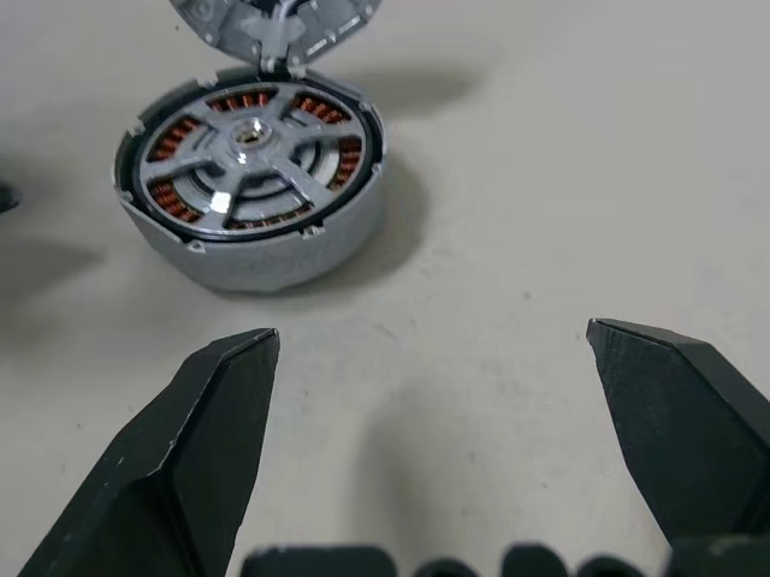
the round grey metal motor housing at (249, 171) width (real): 0.088 m
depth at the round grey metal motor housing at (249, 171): 0.162 m
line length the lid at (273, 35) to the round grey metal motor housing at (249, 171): 0.061 m
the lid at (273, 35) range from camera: 0.181 m
